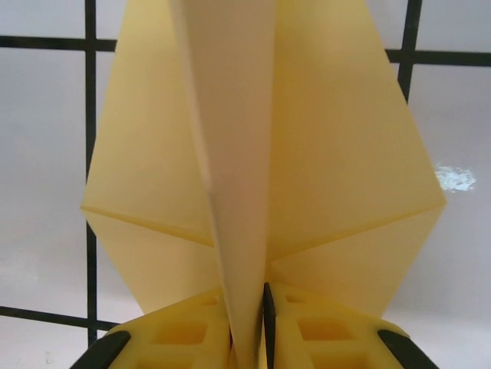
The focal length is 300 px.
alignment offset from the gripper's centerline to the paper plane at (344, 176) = right by 3 cm, up by 3 cm
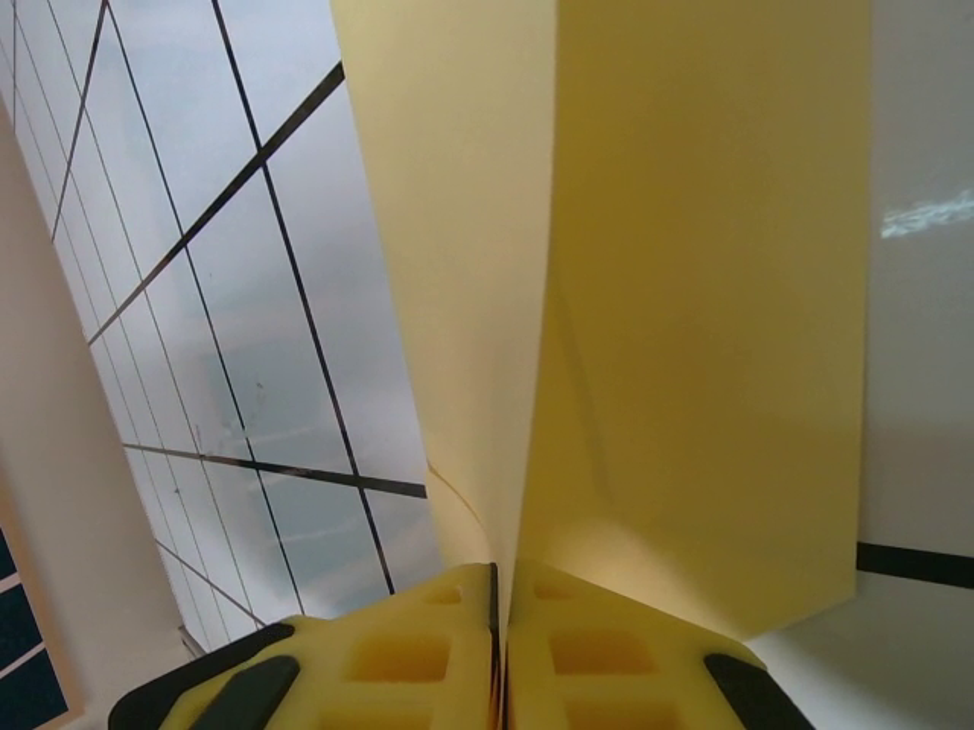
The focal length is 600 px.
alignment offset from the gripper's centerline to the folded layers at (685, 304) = right by 3 cm, up by 4 cm
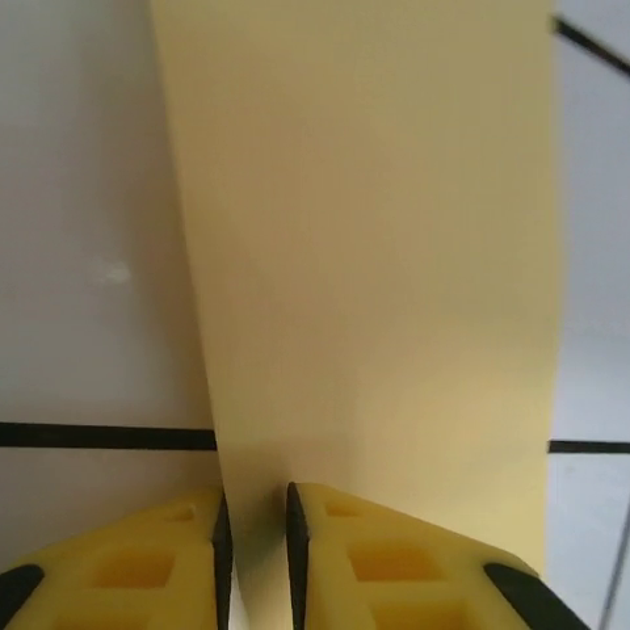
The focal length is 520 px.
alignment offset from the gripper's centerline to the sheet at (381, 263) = right by 2 cm, up by 4 cm
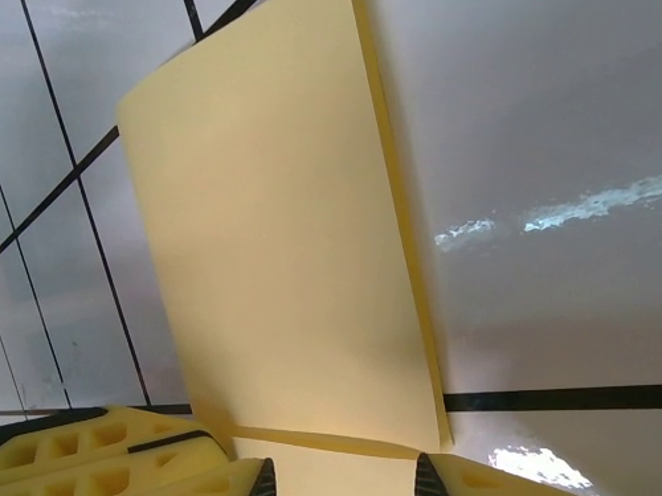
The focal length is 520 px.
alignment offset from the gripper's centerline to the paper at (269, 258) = left by 2 cm, up by 2 cm
